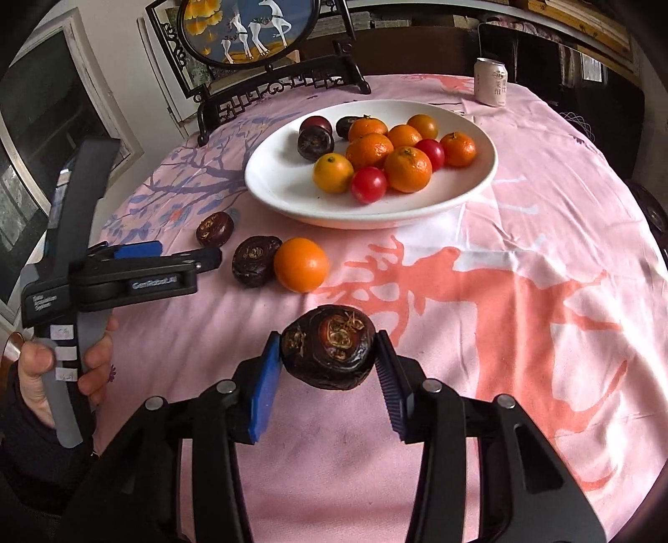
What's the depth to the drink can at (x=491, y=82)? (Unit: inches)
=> 11.2 inches or so.
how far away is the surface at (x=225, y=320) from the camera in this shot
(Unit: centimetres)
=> 18.0 centimetres.
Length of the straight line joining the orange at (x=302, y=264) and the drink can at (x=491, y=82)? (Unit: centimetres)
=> ~45.6 centimetres
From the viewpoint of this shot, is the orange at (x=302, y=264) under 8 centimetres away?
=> No.
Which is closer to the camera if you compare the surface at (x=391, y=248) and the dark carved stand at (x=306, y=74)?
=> It's the surface at (x=391, y=248).
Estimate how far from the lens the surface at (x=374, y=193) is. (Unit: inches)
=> I'd say 7.6 inches.
